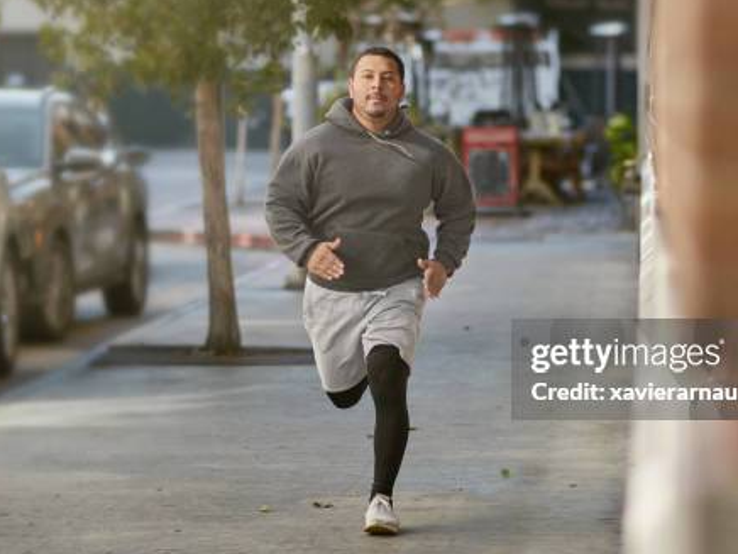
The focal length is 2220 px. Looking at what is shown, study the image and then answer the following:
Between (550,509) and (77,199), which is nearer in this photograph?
(550,509)

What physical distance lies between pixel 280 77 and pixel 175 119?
4773 cm

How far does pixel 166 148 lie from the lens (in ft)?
193

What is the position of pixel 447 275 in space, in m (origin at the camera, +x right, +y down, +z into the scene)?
(0.25, -0.01, 7.07)

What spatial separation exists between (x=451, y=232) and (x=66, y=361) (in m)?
6.75

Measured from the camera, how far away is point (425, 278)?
6.99 meters

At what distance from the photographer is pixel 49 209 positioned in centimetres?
1411

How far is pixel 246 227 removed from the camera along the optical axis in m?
25.3

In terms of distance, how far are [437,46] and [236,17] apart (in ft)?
81.6

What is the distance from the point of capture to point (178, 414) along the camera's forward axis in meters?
10.4

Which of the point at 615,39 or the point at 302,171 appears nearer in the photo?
the point at 302,171

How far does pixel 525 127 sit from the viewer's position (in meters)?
33.2

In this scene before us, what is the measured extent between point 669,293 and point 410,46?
30.8m

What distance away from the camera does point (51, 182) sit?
14.4m

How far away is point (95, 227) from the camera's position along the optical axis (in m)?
15.3

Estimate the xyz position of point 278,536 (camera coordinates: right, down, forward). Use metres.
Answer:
(-0.29, 0.83, 7.14)

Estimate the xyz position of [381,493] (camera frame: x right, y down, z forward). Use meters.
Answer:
(0.04, 0.69, 7.04)

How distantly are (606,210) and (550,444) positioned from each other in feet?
63.8

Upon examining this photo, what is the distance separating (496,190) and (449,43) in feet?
33.5

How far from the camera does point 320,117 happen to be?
17.0 meters

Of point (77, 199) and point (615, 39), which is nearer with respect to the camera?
point (77, 199)

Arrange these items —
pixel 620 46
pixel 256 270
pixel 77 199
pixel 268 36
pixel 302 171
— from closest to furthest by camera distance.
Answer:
pixel 302 171 < pixel 268 36 < pixel 77 199 < pixel 256 270 < pixel 620 46

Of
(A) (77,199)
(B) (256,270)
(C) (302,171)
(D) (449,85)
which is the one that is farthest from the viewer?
(D) (449,85)
